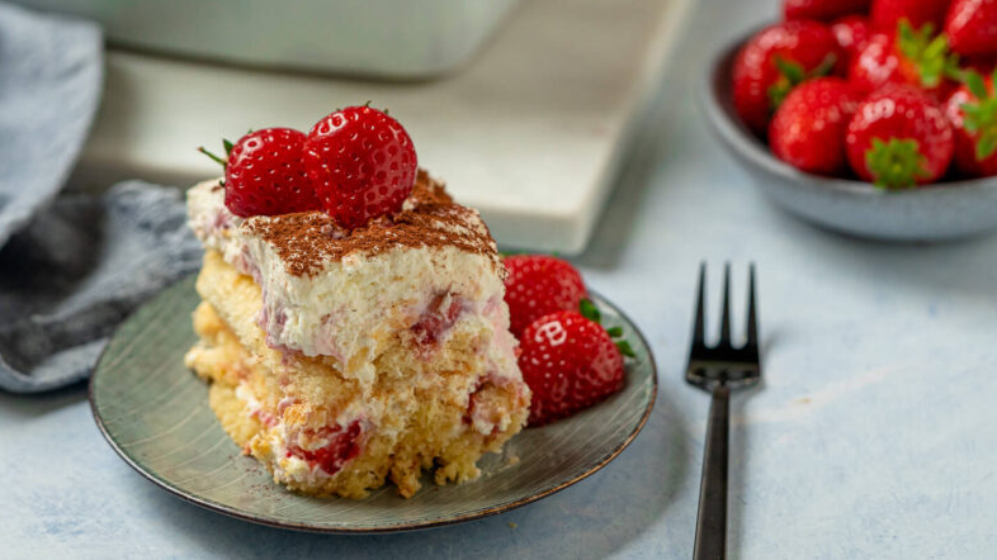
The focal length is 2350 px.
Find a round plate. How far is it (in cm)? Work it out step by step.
Pixel: (246, 490)
Edge pixels: (94, 412), (613, 459)
Size in pixels = sqrt((613 - 94)^2 + (459 - 412)^2) = 521 px
Real size ≈ 15.0 cm
Distance = focal length * real size / size in pixels = 2350 * 15.0 / 521 = 67.7 cm
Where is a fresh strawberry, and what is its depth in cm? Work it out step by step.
Pixel: (359, 165)
Edge pixels: (345, 109), (373, 217)
Size in pixels = sqrt((373 - 345)^2 + (217 - 109)^2) = 112 px
Real size ≈ 3.1 cm
Distance = focal length * real size / size in pixels = 2350 * 3.1 / 112 = 65.0 cm
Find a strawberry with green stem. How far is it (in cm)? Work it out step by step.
Pixel: (571, 361)
Edge pixels: (528, 422), (600, 314)
Size in pixels = sqrt((600 - 528)^2 + (422 - 314)^2) = 130 px
Real size ≈ 3.8 cm
Distance = focal length * real size / size in pixels = 2350 * 3.8 / 130 = 68.7 cm
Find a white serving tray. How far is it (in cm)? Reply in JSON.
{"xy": [538, 62], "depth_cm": 90.9}
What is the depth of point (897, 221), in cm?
77.1
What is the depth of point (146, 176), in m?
0.845
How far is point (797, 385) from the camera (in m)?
0.734
